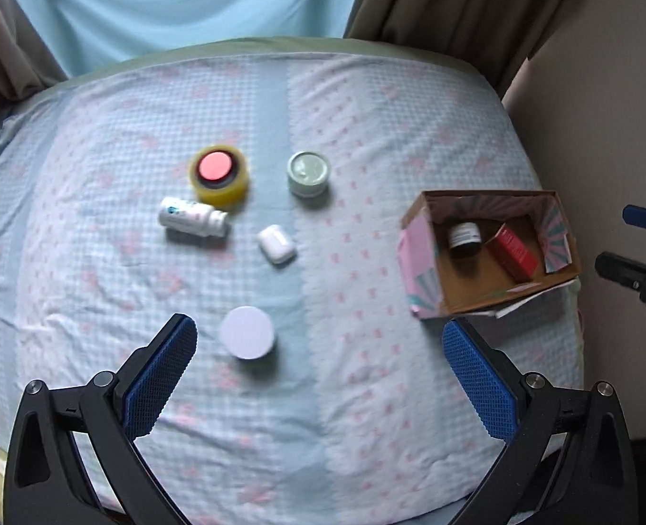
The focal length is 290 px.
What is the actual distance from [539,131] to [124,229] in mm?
1053

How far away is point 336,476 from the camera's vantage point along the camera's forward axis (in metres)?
0.34

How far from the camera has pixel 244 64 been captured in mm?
525

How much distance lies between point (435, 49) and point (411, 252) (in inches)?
26.42

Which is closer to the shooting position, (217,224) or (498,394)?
(498,394)

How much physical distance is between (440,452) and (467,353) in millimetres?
408

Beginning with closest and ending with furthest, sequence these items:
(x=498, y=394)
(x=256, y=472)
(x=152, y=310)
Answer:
(x=498, y=394) < (x=256, y=472) < (x=152, y=310)

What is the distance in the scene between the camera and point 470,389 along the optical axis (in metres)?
0.09

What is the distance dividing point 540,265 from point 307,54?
0.68m

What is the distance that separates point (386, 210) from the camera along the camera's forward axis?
0.47 metres

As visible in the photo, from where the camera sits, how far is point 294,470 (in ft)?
1.12

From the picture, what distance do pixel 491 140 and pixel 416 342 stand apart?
49.3cm

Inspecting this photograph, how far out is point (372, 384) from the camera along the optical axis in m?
0.39

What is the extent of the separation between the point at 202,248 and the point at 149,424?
38.2cm

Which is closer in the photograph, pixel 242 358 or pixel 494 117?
pixel 242 358

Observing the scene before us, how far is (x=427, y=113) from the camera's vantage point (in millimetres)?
547

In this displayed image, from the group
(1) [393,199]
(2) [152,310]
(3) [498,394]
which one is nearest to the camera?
(3) [498,394]

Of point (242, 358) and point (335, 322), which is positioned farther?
point (335, 322)

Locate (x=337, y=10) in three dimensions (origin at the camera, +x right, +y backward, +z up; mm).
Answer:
(49, -626, 748)

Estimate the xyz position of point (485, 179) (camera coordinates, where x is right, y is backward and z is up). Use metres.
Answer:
(0.335, -0.514, 0.164)

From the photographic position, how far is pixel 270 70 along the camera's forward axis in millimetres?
529

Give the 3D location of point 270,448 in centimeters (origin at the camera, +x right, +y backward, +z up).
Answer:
(-7.2, -35.0, -26.8)

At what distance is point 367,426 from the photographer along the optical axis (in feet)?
1.23
